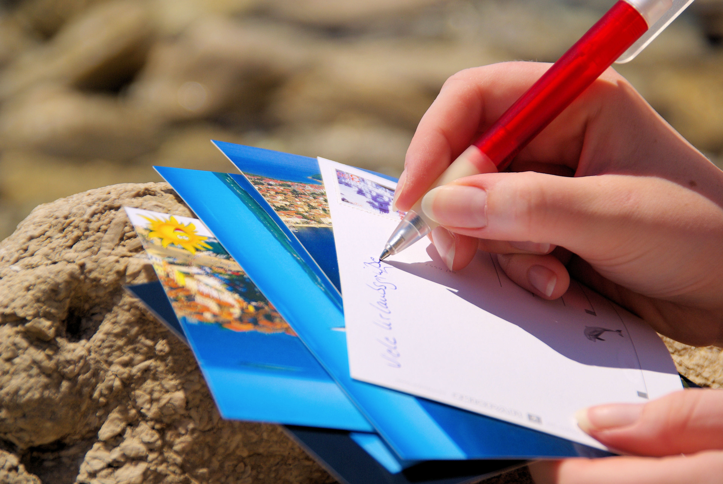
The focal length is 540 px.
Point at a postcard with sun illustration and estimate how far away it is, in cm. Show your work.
Location: (236, 328)
Opposite edges: (127, 207), (322, 426)
Span in the image = √((322 - 127)² + (426 - 207)²) = 293 px
Actual span ≈ 9.0 cm
Depth = focal length · actual span / span in the image = 540 · 9.0 / 293 = 16.6 cm
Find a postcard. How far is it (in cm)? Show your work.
Location: (325, 323)
Opposite edges: (155, 168), (538, 457)
Span in the image = √((538 - 155)² + (457 - 168)²) = 480 px
Actual span ≈ 15.4 cm
Depth = focal length · actual span / span in the image = 540 · 15.4 / 480 = 17.3 cm
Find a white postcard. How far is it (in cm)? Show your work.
Location: (481, 325)
Opposite edges: (339, 259), (654, 398)
Span in the image = √((654 - 339)² + (398 - 259)²) = 344 px
Actual span ≈ 11.7 cm
Depth = focal length · actual span / span in the image = 540 · 11.7 / 344 = 18.4 cm
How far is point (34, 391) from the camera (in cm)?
17.4
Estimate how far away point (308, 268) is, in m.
0.20
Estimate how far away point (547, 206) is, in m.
0.19
